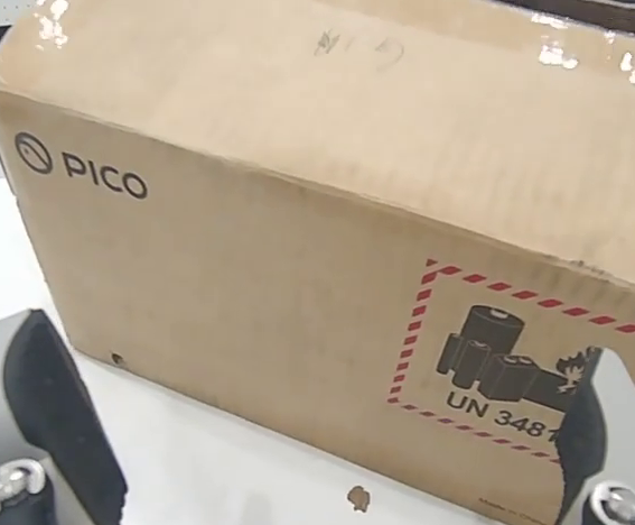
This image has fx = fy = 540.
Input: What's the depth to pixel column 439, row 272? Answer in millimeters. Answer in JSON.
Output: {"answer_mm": 181}
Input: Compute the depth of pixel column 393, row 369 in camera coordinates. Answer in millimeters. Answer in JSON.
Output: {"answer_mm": 219}
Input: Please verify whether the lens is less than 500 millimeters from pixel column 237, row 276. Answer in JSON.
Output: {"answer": true}
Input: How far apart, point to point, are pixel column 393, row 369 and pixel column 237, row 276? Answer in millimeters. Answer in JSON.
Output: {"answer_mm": 74}
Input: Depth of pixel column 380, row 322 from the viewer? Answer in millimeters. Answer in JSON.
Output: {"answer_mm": 205}
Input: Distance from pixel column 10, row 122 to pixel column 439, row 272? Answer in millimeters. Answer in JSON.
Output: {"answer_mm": 171}
